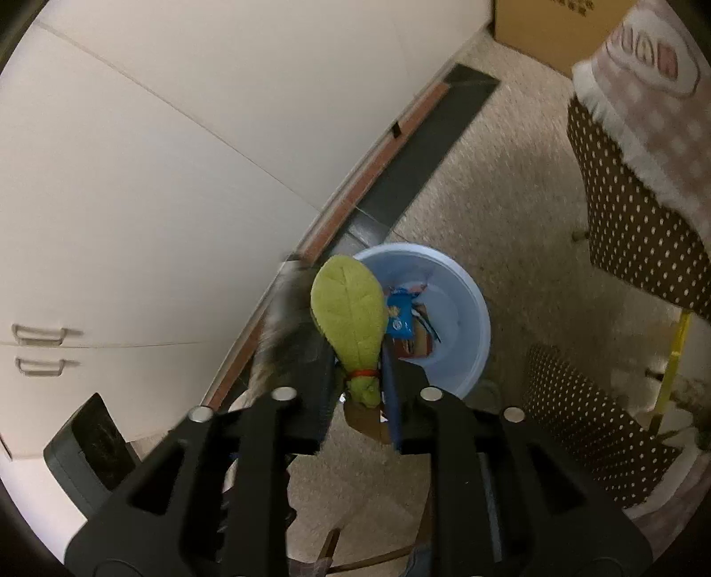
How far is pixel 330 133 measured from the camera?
0.458 metres

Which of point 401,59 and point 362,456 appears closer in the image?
point 401,59

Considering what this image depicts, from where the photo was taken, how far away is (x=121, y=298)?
294 mm

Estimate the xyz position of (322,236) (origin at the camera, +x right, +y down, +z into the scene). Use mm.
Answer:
(-86, -93, 669)

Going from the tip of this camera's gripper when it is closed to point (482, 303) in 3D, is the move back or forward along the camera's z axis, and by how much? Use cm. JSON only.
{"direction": "forward", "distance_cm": 18.5}

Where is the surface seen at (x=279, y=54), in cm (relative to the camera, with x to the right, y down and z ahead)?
(-10.3, -29.0, 26.4)

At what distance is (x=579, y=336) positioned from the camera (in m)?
0.468

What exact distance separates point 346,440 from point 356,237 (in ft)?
1.718

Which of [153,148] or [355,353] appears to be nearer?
[355,353]

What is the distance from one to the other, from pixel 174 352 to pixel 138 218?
12.95 inches

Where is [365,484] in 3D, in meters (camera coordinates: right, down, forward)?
(0.021, 0.574, 0.583)

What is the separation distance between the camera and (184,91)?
20.8cm

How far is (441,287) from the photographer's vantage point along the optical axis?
527 millimetres

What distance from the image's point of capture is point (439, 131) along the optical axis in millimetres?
626

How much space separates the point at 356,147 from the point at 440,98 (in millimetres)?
335

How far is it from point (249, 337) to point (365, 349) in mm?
666

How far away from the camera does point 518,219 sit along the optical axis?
0.545 meters

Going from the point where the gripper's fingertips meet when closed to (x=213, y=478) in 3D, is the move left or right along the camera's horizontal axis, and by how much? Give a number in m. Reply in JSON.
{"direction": "left", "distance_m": 0.039}

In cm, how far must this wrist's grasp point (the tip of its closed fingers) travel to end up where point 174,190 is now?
32.0

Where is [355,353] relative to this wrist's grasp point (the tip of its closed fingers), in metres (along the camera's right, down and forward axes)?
(-0.002, -0.004, -0.020)

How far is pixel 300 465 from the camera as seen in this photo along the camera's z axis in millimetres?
644

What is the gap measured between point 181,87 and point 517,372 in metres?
0.762

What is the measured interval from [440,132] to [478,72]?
288 mm

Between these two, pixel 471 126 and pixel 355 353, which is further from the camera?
pixel 471 126

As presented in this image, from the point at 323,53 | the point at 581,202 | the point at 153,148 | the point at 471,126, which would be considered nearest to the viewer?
the point at 153,148

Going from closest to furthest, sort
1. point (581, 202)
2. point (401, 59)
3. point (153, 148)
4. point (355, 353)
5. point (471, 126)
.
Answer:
point (355, 353) < point (153, 148) < point (401, 59) < point (581, 202) < point (471, 126)

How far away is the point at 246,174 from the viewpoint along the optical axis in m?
0.374
